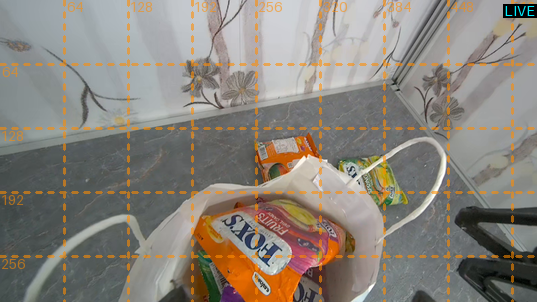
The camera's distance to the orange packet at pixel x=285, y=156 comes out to 53.1 cm.
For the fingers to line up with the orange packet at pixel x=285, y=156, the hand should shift 2.6 cm left.
